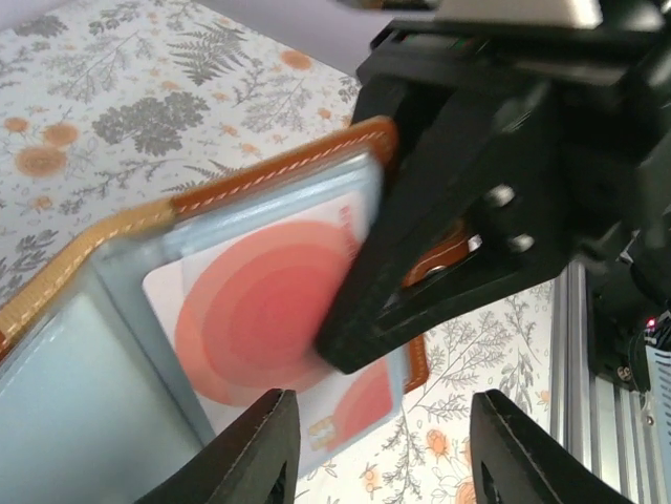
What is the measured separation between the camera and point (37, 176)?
0.44 meters

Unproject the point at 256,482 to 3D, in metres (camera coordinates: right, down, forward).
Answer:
(-0.012, 0.037, 0.073)

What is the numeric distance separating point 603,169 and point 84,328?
120 millimetres

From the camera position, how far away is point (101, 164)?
18.46 inches

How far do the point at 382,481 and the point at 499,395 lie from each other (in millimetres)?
308

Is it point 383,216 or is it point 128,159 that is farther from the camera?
point 128,159

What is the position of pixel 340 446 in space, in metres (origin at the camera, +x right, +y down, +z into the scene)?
(0.002, 0.064, 0.150)

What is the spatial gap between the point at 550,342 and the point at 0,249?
1.713 ft

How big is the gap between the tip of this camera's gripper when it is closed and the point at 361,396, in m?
0.05

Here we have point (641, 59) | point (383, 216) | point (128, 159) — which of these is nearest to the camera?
point (641, 59)

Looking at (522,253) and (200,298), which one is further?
(522,253)

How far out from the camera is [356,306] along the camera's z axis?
11.9cm

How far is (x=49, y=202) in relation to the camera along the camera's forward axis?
429 mm

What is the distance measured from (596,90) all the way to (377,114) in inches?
2.27

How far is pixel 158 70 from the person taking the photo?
0.57 metres

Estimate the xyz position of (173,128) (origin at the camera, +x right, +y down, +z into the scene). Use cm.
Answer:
(-17.9, -13.7, 52.3)

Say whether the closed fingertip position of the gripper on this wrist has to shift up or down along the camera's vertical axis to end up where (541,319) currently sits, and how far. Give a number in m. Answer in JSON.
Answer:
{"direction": "down", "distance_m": 0.042}

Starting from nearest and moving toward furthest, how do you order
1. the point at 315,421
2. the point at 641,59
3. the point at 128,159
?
1. the point at 641,59
2. the point at 315,421
3. the point at 128,159

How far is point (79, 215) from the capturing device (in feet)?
1.40

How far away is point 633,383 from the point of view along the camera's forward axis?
45.3 centimetres

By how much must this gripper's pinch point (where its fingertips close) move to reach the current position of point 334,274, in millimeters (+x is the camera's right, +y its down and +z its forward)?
(-11, -28, 25)

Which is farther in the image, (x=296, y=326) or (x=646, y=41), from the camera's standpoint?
(x=296, y=326)

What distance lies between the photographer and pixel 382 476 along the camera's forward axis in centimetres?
35.4

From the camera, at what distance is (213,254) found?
0.10 meters

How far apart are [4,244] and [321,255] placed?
0.39m

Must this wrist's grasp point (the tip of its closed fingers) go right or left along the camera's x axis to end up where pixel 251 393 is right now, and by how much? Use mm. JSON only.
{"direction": "left", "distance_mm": 32}
